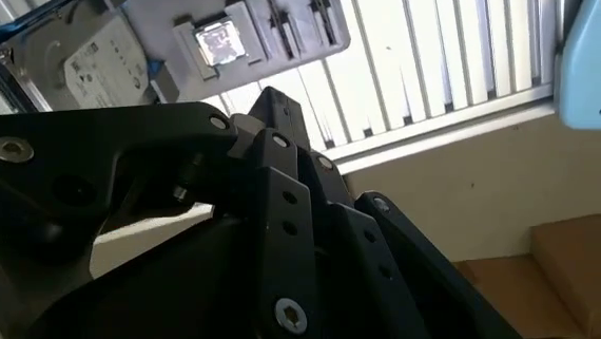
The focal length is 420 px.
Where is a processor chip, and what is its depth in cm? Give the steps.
Pixel: (217, 39)
Edge pixels: (212, 23), (227, 62)
Size in pixels = sqrt((227 - 212)^2 + (62 - 23)^2) = 42 px
Actual size: about 3.5 cm
Depth = focal length * actual size / size in pixels = 420 * 3.5 / 42 = 35.0 cm
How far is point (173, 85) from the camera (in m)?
0.372
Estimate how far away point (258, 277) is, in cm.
6.6
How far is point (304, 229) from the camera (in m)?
0.083
